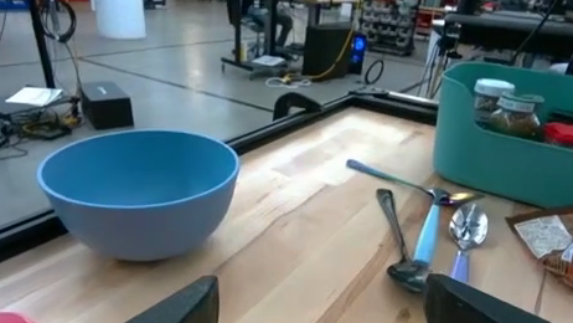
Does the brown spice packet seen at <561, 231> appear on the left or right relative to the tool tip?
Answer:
right
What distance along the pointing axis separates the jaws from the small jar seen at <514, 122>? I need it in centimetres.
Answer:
35.6
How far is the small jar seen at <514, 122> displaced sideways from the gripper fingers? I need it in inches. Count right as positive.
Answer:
+9.4
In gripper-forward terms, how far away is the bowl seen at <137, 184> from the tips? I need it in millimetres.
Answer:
271
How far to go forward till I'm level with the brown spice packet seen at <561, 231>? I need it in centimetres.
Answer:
25.4
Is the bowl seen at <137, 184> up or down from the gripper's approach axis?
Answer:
down
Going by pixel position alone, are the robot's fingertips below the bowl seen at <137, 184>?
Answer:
yes
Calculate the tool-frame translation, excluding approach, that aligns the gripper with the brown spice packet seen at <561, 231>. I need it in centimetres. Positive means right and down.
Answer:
+24.6, +8.2
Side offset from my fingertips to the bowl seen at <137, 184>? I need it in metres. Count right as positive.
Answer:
-0.154
